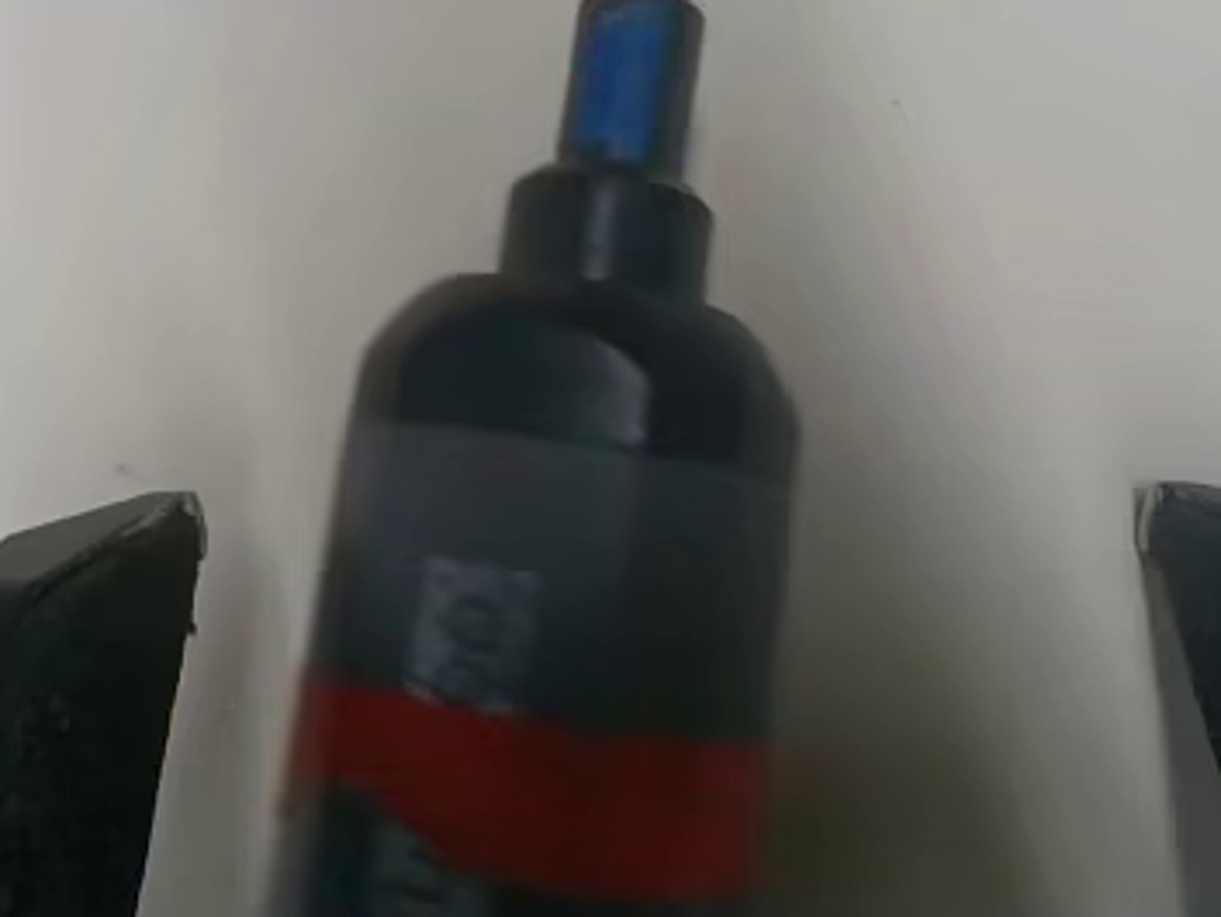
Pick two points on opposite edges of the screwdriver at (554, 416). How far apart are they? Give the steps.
True size ≈ 3.0 cm
Endpoints: (359, 385), (792, 456)
Size in the image = √((792 − 359)² + (456 − 385)²) = 439 px
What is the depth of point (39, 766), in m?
0.07
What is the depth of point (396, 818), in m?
0.08
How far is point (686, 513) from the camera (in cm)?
8.9
